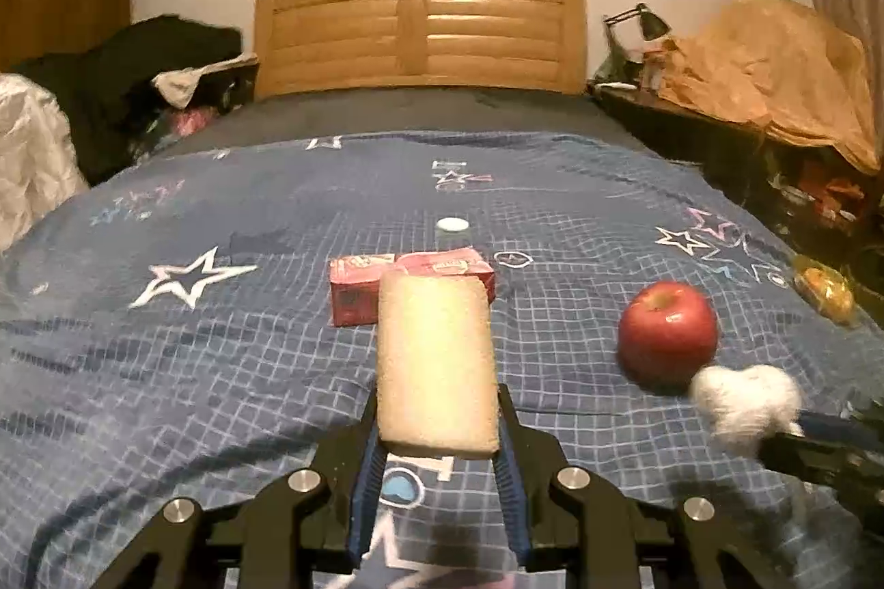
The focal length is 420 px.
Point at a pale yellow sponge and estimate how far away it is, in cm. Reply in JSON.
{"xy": [435, 355], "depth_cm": 11.2}
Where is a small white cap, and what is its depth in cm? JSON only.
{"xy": [452, 223], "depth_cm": 50.3}
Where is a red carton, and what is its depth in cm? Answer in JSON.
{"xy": [355, 290], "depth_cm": 31.5}
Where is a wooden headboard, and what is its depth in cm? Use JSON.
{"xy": [420, 34], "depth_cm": 155.9}
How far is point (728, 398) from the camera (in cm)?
15.0
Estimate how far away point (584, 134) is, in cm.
107.0
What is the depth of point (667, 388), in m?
0.268
